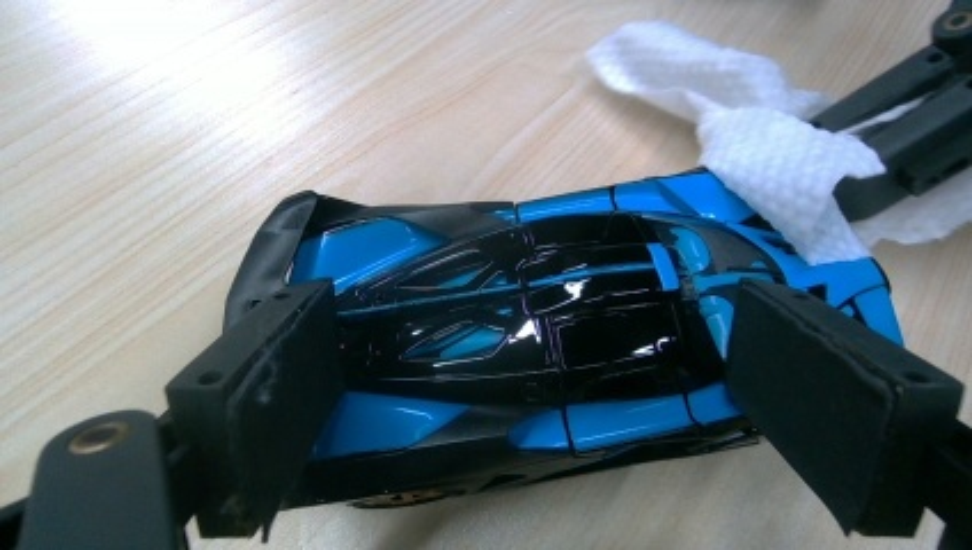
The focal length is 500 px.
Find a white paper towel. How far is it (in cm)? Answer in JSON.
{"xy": [780, 161], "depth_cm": 11.7}
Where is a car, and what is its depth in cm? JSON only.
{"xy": [535, 315], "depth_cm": 9.9}
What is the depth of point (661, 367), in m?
0.098
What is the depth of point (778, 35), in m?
0.197
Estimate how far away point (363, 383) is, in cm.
9.4
